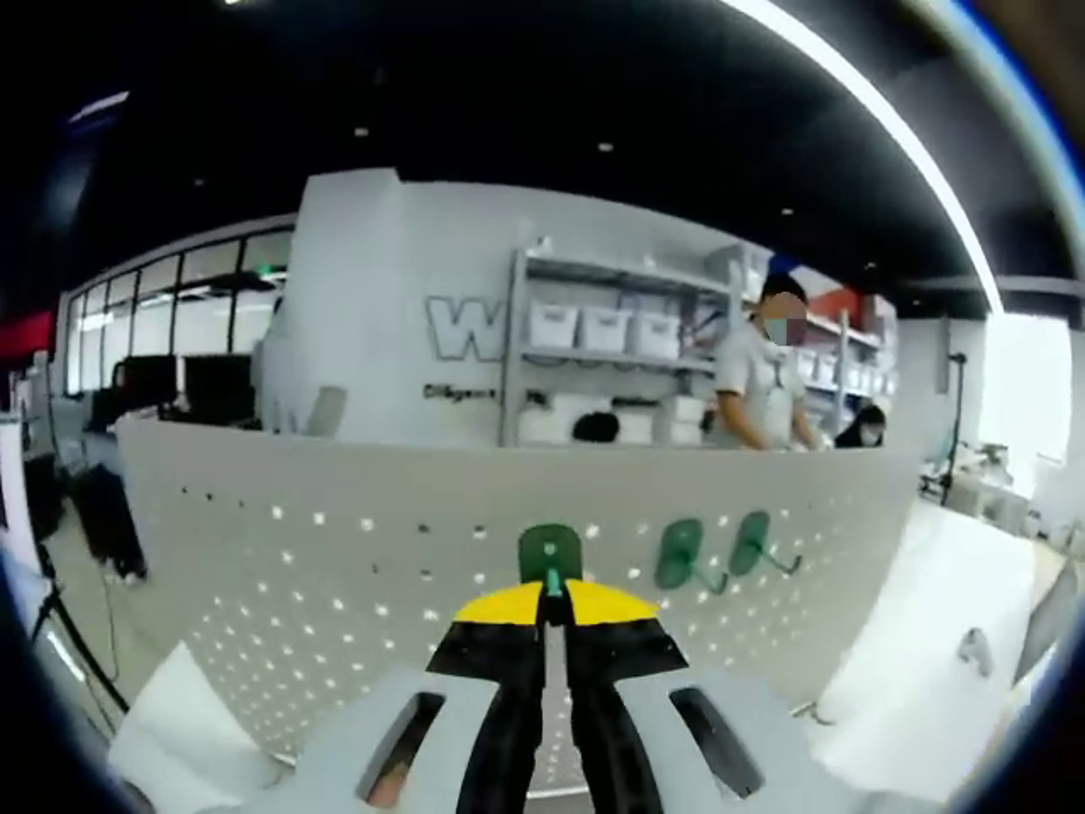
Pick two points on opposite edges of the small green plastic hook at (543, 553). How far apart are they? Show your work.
Real size ≈ 2.5 cm
Endpoints: (517, 553), (582, 553)
Size in the image = 582 - 517 = 65 px
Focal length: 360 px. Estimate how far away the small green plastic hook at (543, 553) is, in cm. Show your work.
Distance from the camera = focal length * real size / size in the image = 360 * 2.5 / 65 = 13.8 cm
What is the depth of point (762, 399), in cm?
131.1
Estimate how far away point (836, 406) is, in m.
2.561
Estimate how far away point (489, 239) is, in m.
2.428
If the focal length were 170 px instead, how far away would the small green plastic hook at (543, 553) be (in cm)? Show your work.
Distance from the camera = focal length * real size / size in the image = 170 * 2.5 / 65 = 6.5 cm
